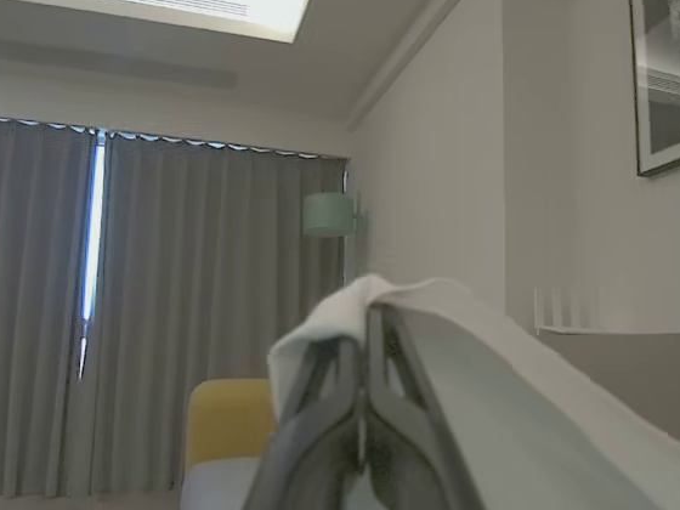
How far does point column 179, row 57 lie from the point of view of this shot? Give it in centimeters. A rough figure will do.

About 324 cm from the camera.

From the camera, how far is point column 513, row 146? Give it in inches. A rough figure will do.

76 in, roughly.

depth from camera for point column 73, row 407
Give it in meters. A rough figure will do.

Approximately 3.22 m.

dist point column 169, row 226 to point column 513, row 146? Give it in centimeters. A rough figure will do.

~224 cm

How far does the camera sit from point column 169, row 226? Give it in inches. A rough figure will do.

The camera is 139 in from point column 169, row 226.

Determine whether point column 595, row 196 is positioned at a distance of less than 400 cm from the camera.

yes

